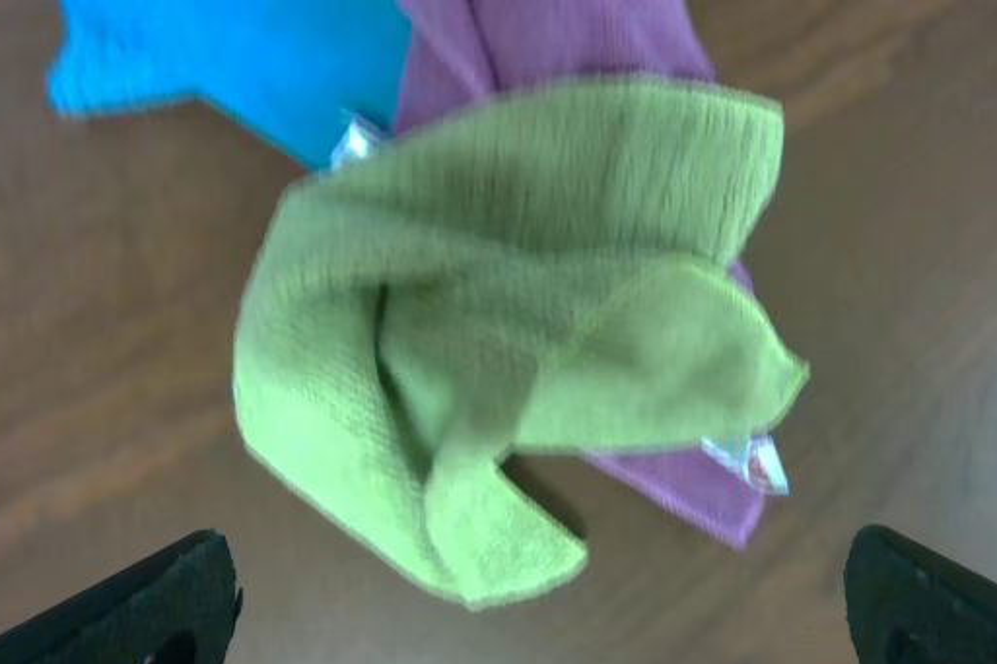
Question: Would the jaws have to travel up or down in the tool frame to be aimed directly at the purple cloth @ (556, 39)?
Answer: up

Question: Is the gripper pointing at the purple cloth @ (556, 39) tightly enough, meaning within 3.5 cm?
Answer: no

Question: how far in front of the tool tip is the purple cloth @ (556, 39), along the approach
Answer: approximately 160 mm

